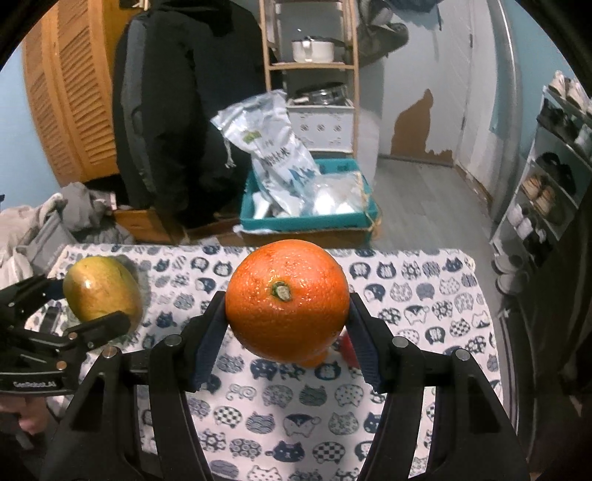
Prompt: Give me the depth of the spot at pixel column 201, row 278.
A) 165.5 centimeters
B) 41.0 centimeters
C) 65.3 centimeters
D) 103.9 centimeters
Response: B)

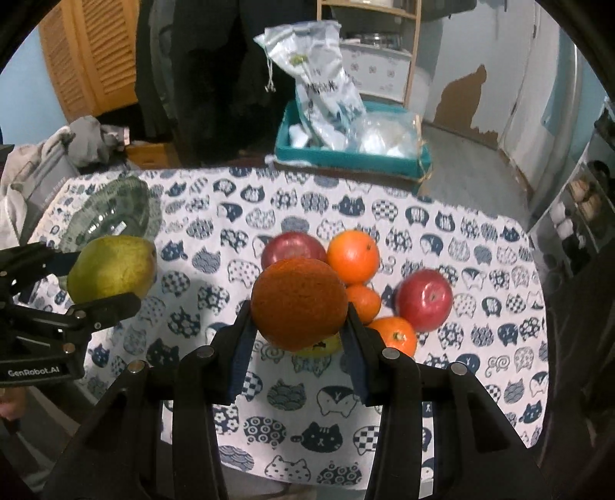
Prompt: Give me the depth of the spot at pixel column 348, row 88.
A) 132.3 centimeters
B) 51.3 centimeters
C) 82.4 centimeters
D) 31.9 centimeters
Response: B)

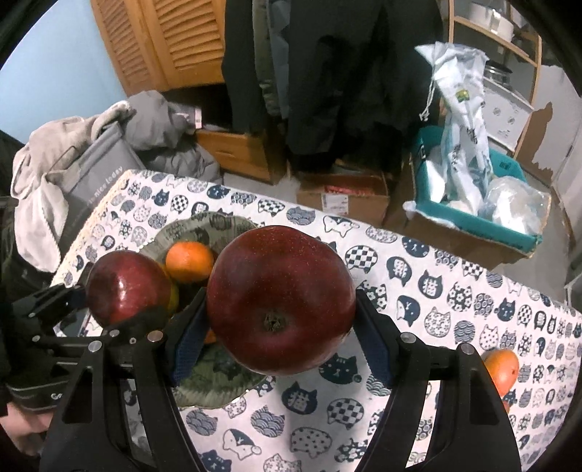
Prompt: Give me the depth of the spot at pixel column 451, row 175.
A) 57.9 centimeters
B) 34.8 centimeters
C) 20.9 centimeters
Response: B)

